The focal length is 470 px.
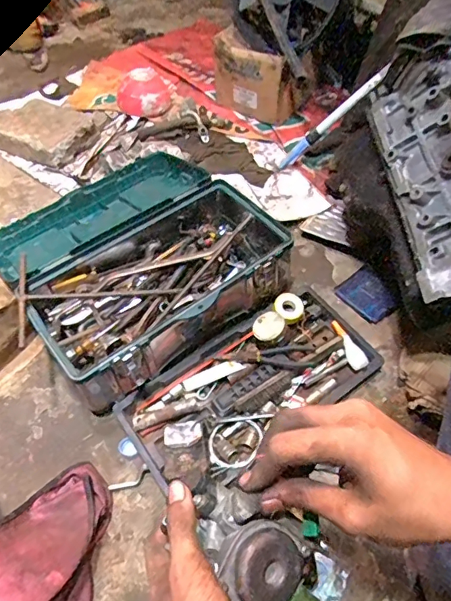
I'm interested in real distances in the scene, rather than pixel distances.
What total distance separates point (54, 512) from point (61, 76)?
118.3 centimetres

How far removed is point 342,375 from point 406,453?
1.773 feet

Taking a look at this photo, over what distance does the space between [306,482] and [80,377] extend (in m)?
0.467

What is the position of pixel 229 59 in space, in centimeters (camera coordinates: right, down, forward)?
(0.9, -58.0, 112.9)

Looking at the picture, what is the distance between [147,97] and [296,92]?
0.382 metres

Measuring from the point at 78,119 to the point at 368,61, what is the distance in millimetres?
726

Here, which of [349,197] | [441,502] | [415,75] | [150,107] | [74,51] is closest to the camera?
[441,502]

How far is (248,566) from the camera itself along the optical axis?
30.0cm

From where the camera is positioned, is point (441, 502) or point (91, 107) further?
point (91, 107)

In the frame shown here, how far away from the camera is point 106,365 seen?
703mm

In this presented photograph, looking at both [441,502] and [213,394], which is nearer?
[441,502]

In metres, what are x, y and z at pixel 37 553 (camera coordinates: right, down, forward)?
(-0.235, 0.316, 0.587)

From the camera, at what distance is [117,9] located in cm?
157.6

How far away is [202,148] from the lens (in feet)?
3.847

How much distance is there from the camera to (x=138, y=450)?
0.746 meters

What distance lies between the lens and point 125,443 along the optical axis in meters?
0.760

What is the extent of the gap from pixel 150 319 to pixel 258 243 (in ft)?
0.903

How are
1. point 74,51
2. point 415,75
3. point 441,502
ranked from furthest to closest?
point 74,51 > point 415,75 > point 441,502

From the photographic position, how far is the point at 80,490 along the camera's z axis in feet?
2.234

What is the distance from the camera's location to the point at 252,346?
0.850 meters

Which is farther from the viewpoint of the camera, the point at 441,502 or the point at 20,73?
the point at 20,73

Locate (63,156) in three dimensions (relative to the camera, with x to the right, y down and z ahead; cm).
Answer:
(-38.8, -34.6, 112.7)

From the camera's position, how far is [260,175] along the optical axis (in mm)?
1120
